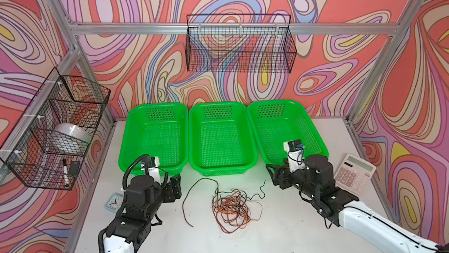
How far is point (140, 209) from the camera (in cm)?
59.8
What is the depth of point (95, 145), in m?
1.12
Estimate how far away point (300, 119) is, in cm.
115.0
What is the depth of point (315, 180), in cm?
64.6
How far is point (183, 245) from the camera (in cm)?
86.8
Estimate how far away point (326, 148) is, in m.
1.02
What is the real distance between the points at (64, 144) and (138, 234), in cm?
37.5
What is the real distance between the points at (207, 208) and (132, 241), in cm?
41.0
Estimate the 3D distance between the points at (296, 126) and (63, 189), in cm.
95.2
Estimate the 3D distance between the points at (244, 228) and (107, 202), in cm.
50.7
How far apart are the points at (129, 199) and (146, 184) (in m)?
0.05
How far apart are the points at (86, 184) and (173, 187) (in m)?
0.53
